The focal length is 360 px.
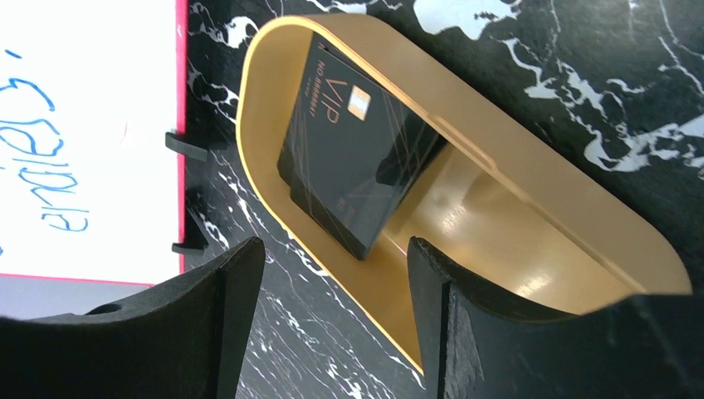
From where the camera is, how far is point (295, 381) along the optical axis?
15.89 inches

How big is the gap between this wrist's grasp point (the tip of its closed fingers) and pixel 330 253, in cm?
3.4

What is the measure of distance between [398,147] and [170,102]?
177mm

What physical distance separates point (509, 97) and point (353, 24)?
63 millimetres

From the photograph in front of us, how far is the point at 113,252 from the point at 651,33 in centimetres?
44.7

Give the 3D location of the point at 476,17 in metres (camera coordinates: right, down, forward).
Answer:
(0.044, -0.066, 0.127)

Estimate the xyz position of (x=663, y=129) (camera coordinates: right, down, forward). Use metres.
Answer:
(0.093, -0.022, 0.106)

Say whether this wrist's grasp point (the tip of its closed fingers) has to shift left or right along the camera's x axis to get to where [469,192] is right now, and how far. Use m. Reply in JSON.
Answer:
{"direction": "right", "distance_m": 0.058}

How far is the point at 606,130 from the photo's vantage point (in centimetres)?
11.6

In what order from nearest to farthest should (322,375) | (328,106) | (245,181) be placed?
(328,106) < (245,181) < (322,375)

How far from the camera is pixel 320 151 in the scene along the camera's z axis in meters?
0.16

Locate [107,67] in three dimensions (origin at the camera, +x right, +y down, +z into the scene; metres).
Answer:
(-0.148, -0.082, 0.216)

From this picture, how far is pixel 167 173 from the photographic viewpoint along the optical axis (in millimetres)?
290

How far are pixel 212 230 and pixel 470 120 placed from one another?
0.33 m

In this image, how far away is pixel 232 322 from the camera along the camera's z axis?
0.356 feet

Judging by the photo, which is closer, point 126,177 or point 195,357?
point 195,357

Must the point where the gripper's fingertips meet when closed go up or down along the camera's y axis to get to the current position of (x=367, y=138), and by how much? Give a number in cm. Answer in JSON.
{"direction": "up", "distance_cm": 4.3}

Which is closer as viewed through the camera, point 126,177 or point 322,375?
point 126,177

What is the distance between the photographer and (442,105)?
11.2 centimetres

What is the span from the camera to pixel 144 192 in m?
0.31

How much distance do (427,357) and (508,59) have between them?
105 millimetres

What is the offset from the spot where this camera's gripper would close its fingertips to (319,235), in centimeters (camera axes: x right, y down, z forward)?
(-0.9, -0.1, 3.8)

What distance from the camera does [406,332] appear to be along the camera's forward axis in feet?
0.55

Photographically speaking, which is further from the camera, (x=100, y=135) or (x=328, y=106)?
(x=100, y=135)

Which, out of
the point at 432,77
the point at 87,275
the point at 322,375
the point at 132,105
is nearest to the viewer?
the point at 432,77

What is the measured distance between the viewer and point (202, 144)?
257 mm
